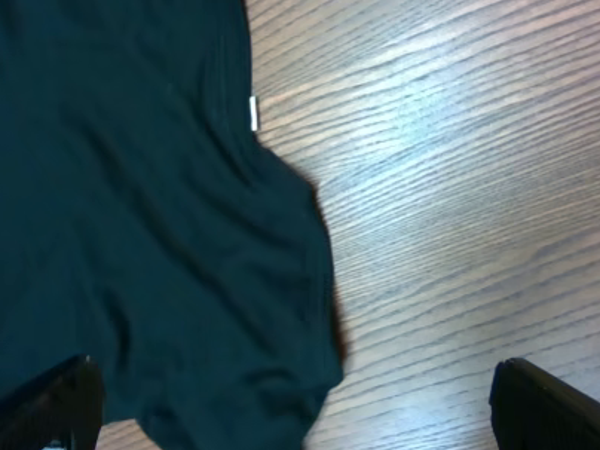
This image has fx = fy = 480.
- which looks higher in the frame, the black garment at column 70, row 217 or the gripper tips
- The black garment at column 70, row 217.
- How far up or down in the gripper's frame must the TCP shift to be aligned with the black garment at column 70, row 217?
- Down: 11.6 centimeters.
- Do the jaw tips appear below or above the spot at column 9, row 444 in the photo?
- Above.
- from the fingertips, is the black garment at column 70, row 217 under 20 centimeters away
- No.
